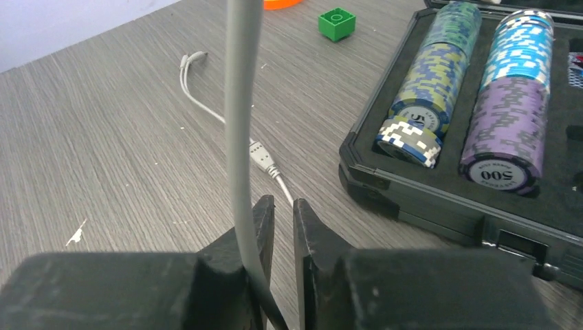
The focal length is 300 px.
**Depth check: which is nearer the camera, the spot at (262, 59) or the spot at (480, 29)?**
The spot at (480, 29)

**Give the depth of the spot at (525, 262) relative to the camera.**
6 inches

**What is the distance between the camera and the spot at (419, 69)?**
8 inches

**the depth at the spot at (169, 148)?**
11 inches

**How much distance lies between the spot at (262, 59) and the spot at (525, 262), point to point?**
12 inches

**Let me know whether the spot at (120, 77) is farther from the camera than 10 inches. Reply YES or NO.**
YES

**How far does the spot at (209, 135) lie from the point of view of this shot?**
11 inches

